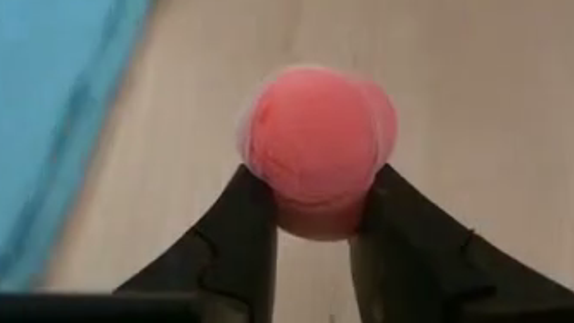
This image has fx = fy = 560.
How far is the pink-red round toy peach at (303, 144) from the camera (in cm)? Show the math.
Real span ≈ 2.3 cm
Opposite edges: (244, 118), (374, 176)
Span in pixels = √((374 - 244)² + (176 - 118)²) = 142 px
Distance = focal length · real span / span in pixels = 560 · 2.3 / 142 = 9.1 cm
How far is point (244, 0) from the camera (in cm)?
19.7
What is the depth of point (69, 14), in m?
0.19
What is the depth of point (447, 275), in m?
0.06
